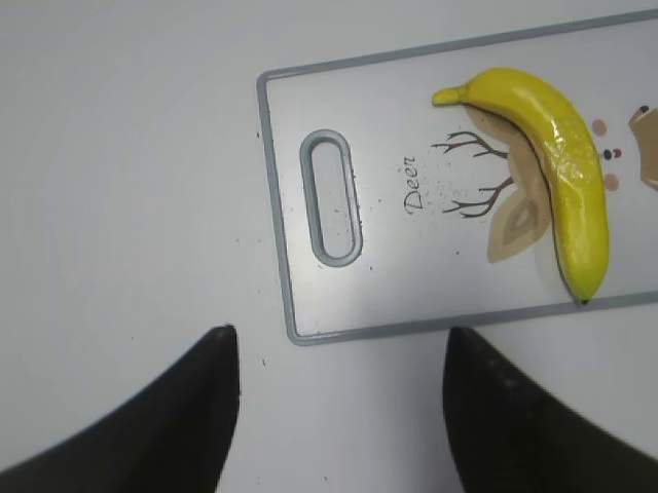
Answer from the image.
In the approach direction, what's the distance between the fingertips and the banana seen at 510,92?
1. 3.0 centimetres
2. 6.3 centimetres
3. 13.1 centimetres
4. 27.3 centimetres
4
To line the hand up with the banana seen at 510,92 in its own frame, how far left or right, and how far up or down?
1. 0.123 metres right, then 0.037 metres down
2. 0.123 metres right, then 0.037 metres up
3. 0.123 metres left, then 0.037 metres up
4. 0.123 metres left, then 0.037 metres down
2
